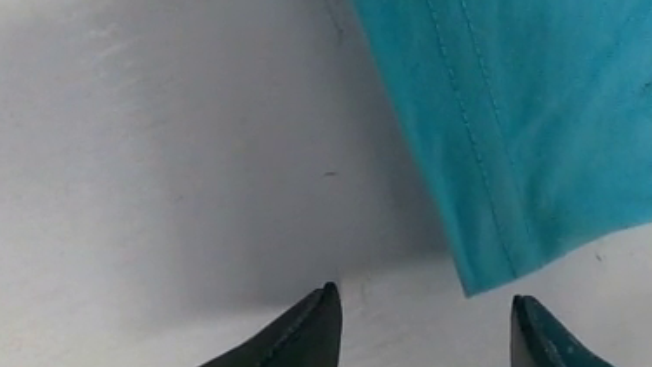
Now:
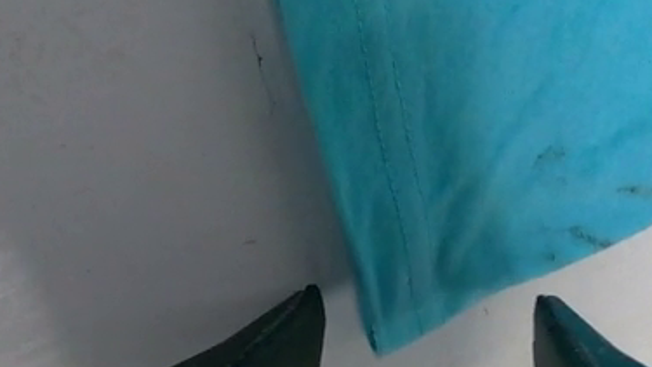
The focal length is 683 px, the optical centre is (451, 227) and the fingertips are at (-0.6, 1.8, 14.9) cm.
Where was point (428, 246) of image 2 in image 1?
[513, 182]
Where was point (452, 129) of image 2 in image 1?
[534, 53]
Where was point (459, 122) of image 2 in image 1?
[542, 45]
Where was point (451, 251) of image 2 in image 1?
[541, 189]
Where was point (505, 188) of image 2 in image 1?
[603, 120]
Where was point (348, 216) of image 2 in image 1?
[416, 148]
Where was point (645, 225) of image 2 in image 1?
out of view
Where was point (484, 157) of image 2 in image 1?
[575, 84]
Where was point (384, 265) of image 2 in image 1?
[463, 202]
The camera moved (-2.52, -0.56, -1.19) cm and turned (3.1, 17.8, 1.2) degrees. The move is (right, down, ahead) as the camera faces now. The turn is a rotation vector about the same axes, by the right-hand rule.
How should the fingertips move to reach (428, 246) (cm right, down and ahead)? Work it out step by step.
Match in image 1: (513, 182)
Lens distortion: small
Corrected for the turn = (513, 182) rotated by (-3.1, -17.8, -1.2) degrees = (298, 220)
Parallax in x = 298 - 428 = -130 px
Pixels from centre = 298 - 451 = -153 px
Depth = (focal length * move right - pixels from centre * move ahead) / parallax = (683 * (-2.52) - (-153) * (-1.19)) / (-130) = (-1721.16 - 182.07) / (-130) = -1903.23 / (-130) = 14.6 cm
Right of the camera = (x - centre x) * depth / focal length = (428 - 451) * 14.6 / 683 = -0.5 cm
Down from the camera = (y - centre y) * depth / focal length = (246 - 227) * 14.6 / 683 = 0.4 cm
From the fingertips = (right, down, depth) - fingertips = (-0.5, 0.4, 14.6) - (-0.6, 1.8, 14.9) = (0.1, -1.4, -0.3) cm
Between the fingers? maybe
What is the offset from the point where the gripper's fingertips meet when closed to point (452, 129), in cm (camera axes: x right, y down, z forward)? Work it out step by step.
Match in image 1: (534, 53)
Lens distortion: small
Corrected for the turn = (534, 53) rotated by (-3.1, -17.8, -1.2) degrees = (317, 91)
Parallax in x = 317 - 452 = -135 px
Pixels from centre = 317 - 451 = -134 px
Depth = (focal length * move right - pixels from centre * move ahead) / parallax = (683 * (-2.52) - (-134) * (-1.19)) / (-135) = (-1721.16 - 159.46) / (-135) = -1880.62 / (-135) = 13.9 cm
Right of the camera = (x - centre x) * depth / focal length = (452 - 451) * 13.9 / 683 = 0.0 cm
Down from the camera = (y - centre y) * depth / focal length = (129 - 227) * 13.9 / 683 = -2.0 cm
From the fingertips = (right, down, depth) - fingertips = (0.0, -2.0, 13.9) - (-0.6, 1.8, 14.9) = (0.6, -3.8, -1.0) cm
Between the fingers? no
